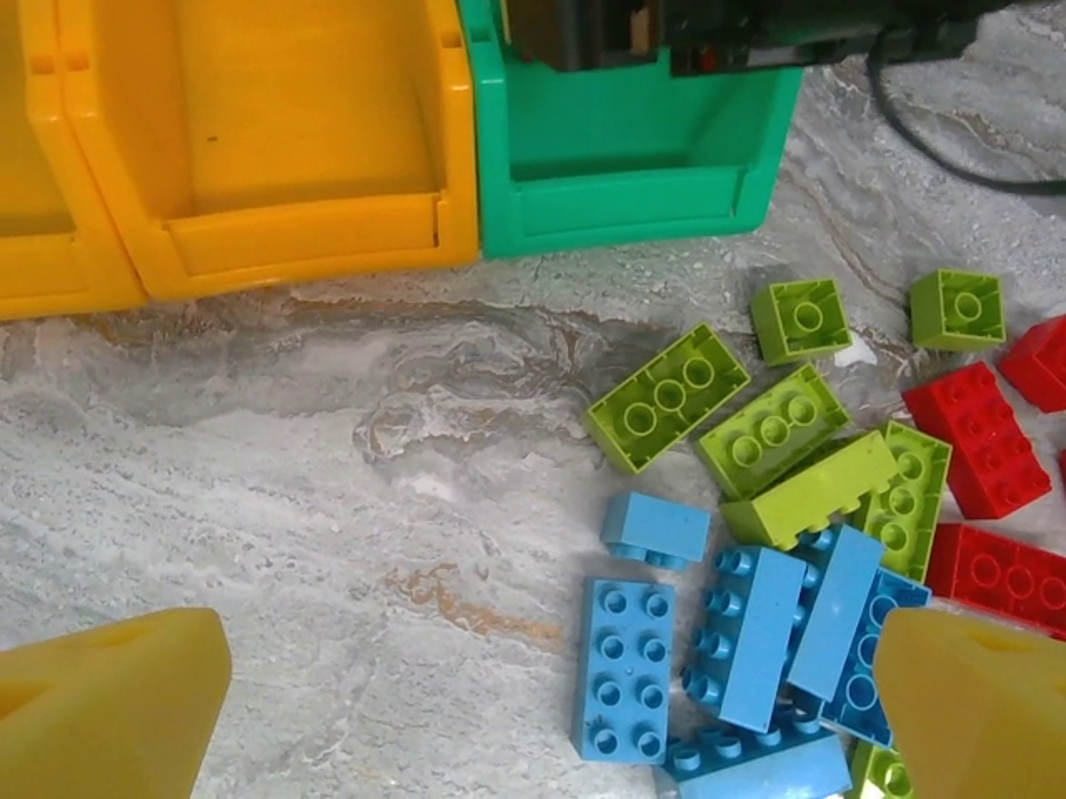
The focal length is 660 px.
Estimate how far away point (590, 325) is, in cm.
28.6
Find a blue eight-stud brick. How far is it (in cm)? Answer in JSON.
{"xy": [627, 665], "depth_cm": 24.0}
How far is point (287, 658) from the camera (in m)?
0.241
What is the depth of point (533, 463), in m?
0.270
